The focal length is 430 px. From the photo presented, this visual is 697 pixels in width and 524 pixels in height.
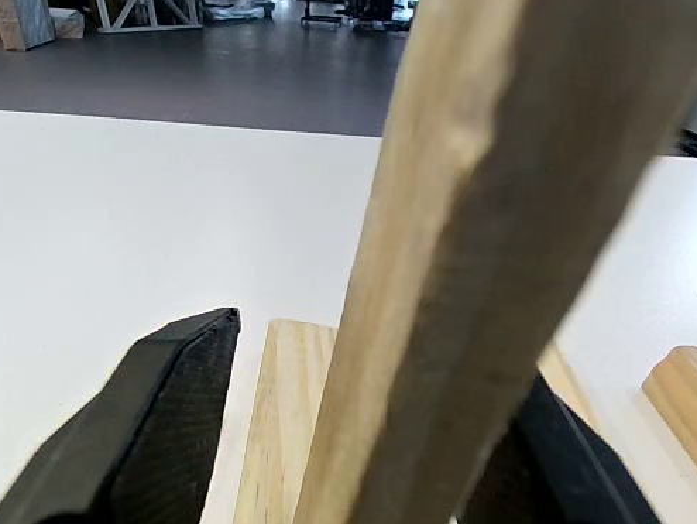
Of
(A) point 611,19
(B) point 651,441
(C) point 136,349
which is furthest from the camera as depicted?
(B) point 651,441

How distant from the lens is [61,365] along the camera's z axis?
17.3cm

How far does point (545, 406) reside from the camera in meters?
0.064

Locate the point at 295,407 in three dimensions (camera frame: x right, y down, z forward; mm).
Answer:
(-19, 51, 147)

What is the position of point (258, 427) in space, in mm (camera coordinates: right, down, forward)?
(-30, 55, 140)

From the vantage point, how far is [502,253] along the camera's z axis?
0.143 feet

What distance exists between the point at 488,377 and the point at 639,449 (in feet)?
0.520

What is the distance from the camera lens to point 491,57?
39 millimetres

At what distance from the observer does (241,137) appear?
0.421 m

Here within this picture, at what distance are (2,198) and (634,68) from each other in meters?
0.357

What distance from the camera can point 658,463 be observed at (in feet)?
0.519

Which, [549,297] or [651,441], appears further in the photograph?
[651,441]

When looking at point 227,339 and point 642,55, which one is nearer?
point 642,55

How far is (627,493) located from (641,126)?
0.147 ft

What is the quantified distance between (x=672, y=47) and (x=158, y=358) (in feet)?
0.236

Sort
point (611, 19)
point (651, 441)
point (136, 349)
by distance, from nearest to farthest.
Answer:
point (611, 19) < point (136, 349) < point (651, 441)

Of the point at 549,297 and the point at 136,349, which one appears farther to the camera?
the point at 136,349

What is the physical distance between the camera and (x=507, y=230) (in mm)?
43

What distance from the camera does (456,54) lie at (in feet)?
0.143

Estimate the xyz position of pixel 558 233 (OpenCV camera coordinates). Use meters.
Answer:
(0.021, -0.003, 0.043)

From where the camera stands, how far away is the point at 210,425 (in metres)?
0.080

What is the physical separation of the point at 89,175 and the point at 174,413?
12.67 inches
